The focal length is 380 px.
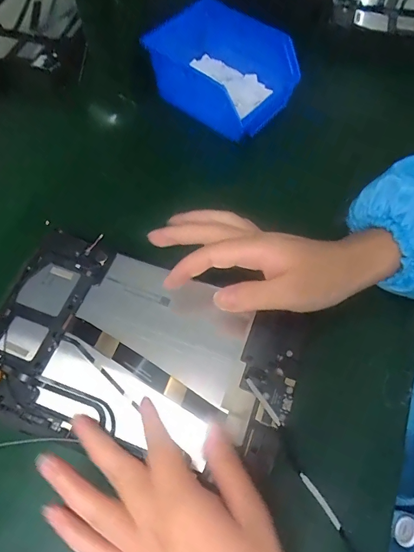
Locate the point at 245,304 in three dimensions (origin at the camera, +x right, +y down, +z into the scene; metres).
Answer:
(0.028, 0.020, 0.274)

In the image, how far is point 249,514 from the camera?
21.5cm

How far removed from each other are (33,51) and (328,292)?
47.1 centimetres

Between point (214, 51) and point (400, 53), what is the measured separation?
0.795 ft

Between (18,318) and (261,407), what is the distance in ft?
0.671

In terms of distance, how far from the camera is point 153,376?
0.923 feet

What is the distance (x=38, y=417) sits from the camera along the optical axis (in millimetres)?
278

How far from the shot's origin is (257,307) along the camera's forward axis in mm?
272

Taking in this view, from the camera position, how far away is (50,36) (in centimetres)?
48.3

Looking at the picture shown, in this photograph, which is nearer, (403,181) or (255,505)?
(255,505)

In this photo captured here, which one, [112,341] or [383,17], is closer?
[112,341]

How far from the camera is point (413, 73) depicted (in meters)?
0.504

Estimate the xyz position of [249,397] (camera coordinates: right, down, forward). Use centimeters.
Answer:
(3.2, 9.1, 28.5)

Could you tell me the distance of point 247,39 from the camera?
42.0cm

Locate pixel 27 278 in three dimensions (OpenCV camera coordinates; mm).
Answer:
(-153, 2, 327)

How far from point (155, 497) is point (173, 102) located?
393 millimetres

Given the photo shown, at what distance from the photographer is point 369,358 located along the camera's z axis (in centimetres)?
31.5

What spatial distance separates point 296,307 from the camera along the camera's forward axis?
0.879 feet

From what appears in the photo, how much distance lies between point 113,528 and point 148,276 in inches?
6.98

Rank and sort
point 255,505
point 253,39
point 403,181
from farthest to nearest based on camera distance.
point 253,39
point 403,181
point 255,505

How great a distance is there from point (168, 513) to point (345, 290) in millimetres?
180

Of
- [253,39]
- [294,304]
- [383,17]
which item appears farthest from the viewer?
[383,17]

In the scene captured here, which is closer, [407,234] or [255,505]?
[255,505]
